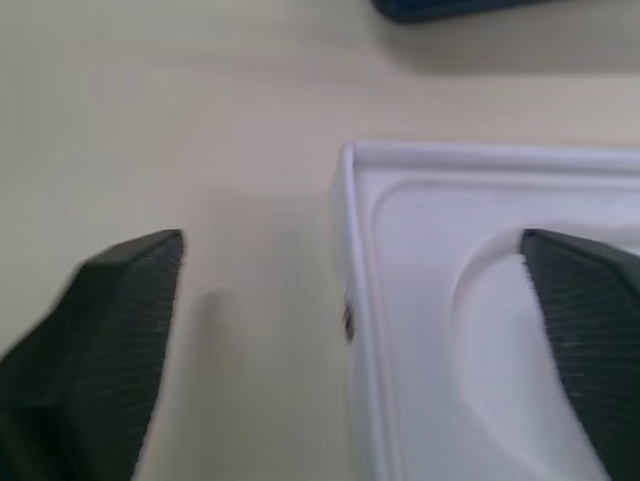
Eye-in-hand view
Which of the spot at [297, 418] and the spot at [601, 202] is at the front, depth-wise?
[A] the spot at [601, 202]
[B] the spot at [297, 418]
[B]
Which of the spot at [562, 364] and the spot at [439, 0] is at the front, depth-wise?
[A] the spot at [439, 0]
[B] the spot at [562, 364]
[B]
The spot at [455, 342] — depth?
[A] 176 millimeters
[B] 79 millimeters
[C] 53 millimeters
[D] 118 millimeters
[D]
What is the depth value of the spot at [454, 218]?
[A] 74 millimeters
[B] 130 millimeters
[B]
i need the depth for the spot at [385, 263]
[A] 45 millimeters
[B] 27 millimeters
[C] 75 millimeters
[D] 124 millimeters
[D]
